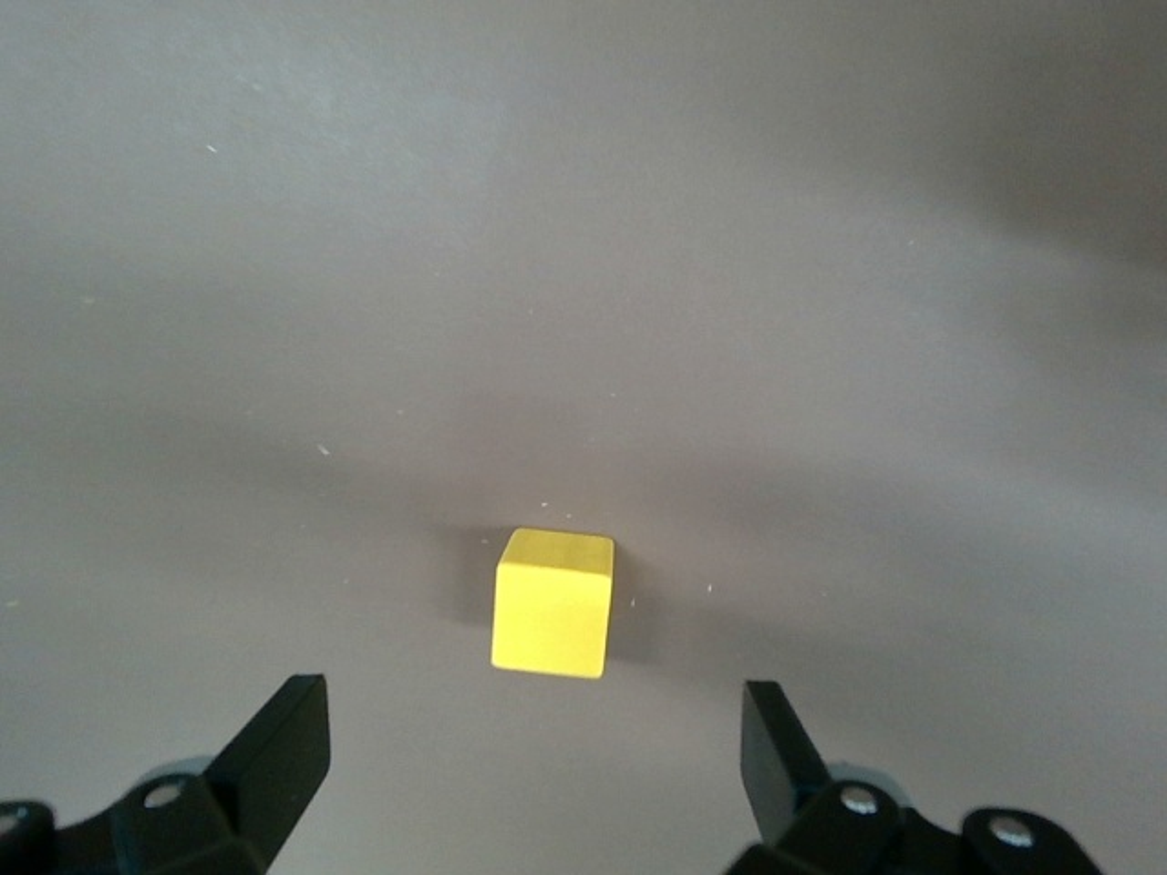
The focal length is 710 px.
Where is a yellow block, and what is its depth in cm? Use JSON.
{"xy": [553, 584], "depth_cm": 29.8}
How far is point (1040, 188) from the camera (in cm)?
30.1
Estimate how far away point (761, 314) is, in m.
0.318
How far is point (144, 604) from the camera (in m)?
0.366
